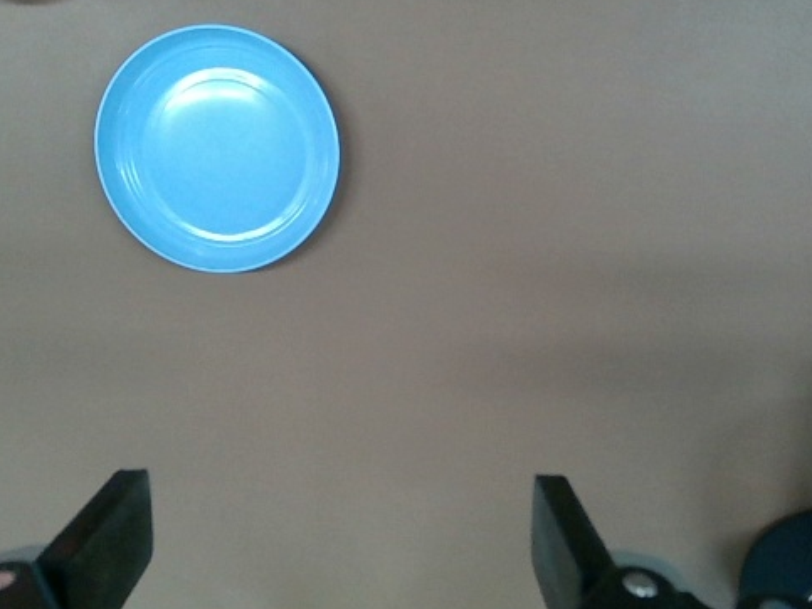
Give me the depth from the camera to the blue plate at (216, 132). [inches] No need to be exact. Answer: 21
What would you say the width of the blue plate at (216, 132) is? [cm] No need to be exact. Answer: 20
